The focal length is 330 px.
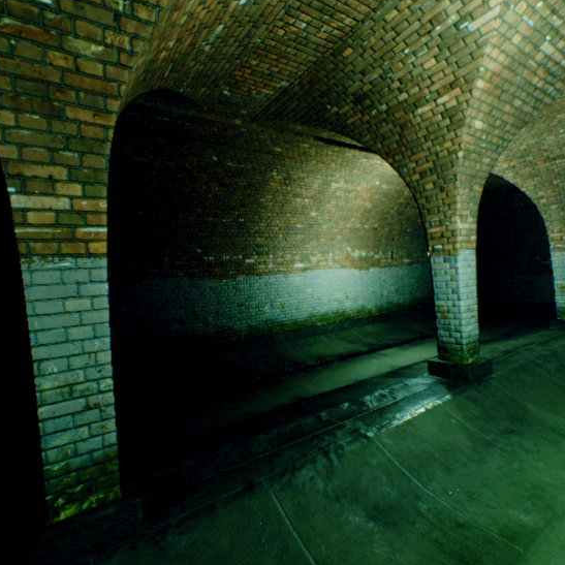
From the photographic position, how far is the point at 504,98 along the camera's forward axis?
4.34 meters

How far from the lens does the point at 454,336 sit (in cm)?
496

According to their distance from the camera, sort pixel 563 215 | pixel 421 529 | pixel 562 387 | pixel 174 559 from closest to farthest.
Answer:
pixel 174 559 < pixel 421 529 < pixel 562 387 < pixel 563 215

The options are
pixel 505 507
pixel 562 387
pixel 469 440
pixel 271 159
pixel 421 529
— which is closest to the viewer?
pixel 421 529

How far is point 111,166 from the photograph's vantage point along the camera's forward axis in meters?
5.94

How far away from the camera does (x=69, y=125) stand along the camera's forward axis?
79.4 inches

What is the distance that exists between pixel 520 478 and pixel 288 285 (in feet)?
22.0

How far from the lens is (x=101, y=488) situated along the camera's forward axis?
2135 mm

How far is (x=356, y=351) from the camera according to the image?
8692 mm

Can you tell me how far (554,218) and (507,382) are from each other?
521 cm

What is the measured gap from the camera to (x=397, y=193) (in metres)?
10.5

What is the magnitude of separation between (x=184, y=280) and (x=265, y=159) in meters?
3.26

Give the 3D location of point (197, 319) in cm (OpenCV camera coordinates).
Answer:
(-202, 88, 772)

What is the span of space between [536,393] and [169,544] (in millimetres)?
5052

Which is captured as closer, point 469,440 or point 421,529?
point 421,529

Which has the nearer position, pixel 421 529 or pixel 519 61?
pixel 421 529

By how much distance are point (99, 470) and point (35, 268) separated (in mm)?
1381

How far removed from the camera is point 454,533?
2.49 metres

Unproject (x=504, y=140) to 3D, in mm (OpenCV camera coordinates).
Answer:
(3164, -2026, 4898)

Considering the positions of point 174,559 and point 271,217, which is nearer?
point 174,559

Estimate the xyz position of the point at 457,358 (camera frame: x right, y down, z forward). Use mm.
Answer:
(2549, 1121, 4958)

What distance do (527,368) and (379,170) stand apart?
18.1 feet

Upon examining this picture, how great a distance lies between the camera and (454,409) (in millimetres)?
4050
